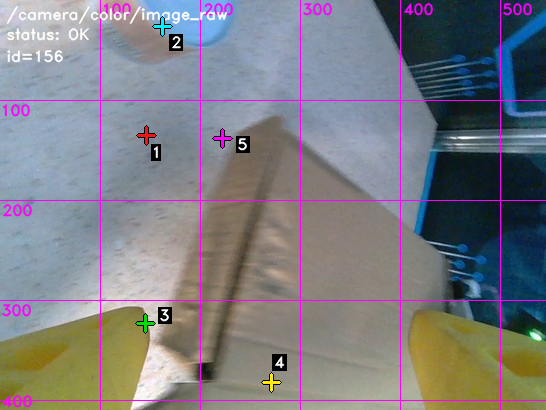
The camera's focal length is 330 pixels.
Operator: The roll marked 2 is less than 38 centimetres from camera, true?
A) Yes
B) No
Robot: A) Yes
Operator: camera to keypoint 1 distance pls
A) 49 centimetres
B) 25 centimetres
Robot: B) 25 centimetres
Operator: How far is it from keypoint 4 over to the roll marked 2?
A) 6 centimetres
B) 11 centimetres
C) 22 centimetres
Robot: C) 22 centimetres
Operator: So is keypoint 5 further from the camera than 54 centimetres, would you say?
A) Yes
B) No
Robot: B) No
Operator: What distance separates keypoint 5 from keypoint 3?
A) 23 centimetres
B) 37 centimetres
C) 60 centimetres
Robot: A) 23 centimetres
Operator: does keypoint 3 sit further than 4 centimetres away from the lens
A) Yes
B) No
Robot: A) Yes
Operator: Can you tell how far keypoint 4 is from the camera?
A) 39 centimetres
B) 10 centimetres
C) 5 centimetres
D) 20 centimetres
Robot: D) 20 centimetres
